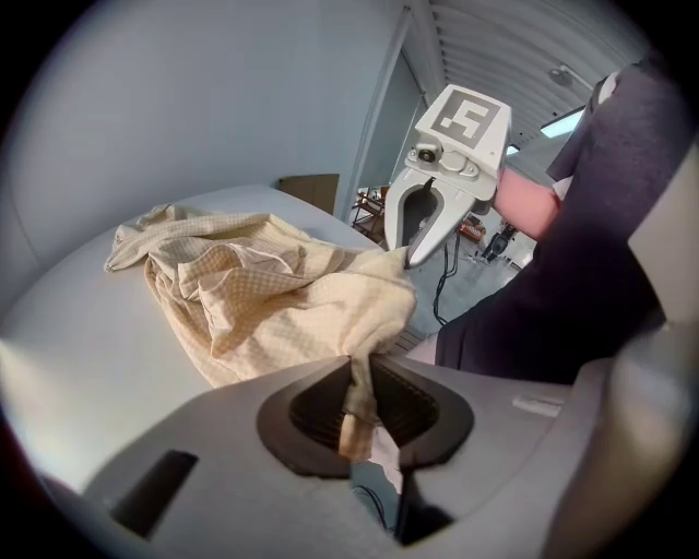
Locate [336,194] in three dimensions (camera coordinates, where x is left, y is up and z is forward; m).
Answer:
(0.155, 0.737, 1.390)

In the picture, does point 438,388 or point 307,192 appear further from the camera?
point 307,192

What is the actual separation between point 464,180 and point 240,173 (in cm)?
87.6

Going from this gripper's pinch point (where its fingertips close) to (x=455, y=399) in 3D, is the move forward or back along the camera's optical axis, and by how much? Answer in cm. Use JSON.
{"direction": "back", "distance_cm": 6.3}

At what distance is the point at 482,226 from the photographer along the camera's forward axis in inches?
145.09

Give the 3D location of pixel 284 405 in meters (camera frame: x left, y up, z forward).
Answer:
(0.025, -0.047, 0.049)

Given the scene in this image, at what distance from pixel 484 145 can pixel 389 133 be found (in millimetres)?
2549

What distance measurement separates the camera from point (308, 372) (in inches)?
3.04

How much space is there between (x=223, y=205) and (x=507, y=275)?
16.602ft

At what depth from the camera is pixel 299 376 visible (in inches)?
2.87

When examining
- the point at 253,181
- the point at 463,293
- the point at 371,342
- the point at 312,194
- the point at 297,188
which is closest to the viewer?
the point at 371,342

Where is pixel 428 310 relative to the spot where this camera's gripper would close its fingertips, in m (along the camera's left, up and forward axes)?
(-0.864, -0.344, 1.713)

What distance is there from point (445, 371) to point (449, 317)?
6.950ft

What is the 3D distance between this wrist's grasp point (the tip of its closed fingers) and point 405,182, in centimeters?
18.0

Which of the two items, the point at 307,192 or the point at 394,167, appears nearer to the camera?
the point at 307,192

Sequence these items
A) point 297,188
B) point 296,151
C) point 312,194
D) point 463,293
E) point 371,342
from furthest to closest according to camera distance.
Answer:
point 463,293
point 312,194
point 297,188
point 296,151
point 371,342

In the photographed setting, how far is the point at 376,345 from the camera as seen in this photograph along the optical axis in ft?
0.360

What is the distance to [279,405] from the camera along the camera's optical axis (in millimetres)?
48

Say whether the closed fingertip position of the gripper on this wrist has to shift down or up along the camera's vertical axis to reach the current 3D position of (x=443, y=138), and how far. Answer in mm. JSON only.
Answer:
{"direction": "up", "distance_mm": 182}

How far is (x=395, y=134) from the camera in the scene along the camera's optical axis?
1.981m

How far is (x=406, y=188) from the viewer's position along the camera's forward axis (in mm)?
170

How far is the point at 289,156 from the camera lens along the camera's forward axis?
777 mm

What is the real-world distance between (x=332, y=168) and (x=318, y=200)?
0.923 ft

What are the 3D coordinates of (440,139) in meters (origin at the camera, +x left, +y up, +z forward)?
(-0.080, 0.128, 0.117)

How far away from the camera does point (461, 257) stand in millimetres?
3130

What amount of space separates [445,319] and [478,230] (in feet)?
11.368

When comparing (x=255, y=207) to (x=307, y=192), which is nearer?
(x=255, y=207)
